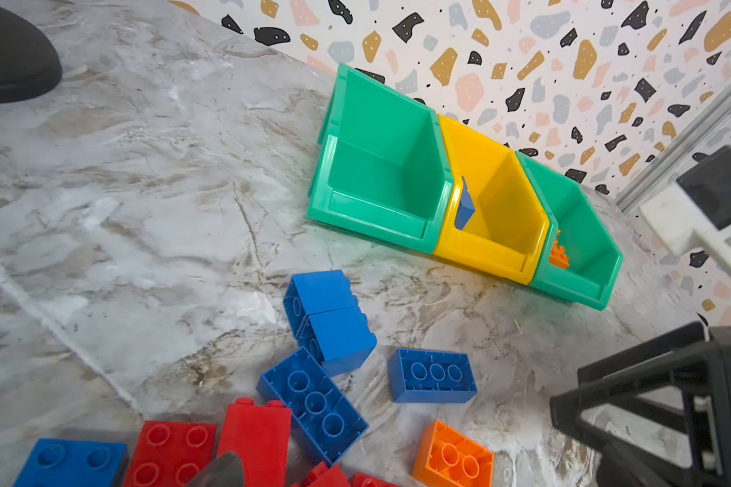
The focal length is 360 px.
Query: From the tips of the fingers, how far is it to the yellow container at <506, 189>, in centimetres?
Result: Around 40.5 cm.
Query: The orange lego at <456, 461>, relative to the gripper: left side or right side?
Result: Right.
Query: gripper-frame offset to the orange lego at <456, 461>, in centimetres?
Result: Right by 2.3 cm, down by 12.0 cm, forward by 8.9 cm.
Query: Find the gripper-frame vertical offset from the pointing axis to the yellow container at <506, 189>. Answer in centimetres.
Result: Down by 4.0 cm.
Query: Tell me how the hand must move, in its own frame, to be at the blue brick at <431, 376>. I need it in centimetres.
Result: Right by 0.8 cm, down by 9.8 cm, forward by 13.6 cm.
